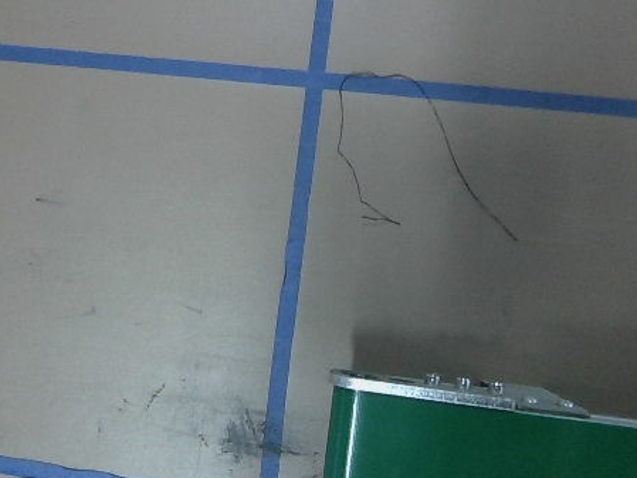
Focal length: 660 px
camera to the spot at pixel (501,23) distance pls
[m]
0.384 metres

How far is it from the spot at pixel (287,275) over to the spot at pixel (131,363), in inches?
4.1 inches

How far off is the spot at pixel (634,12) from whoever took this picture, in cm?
38.3 centimetres

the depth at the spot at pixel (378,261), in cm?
37.4 centimetres

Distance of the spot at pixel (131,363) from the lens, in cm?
37.1 centimetres

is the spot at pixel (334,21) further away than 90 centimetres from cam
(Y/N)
N

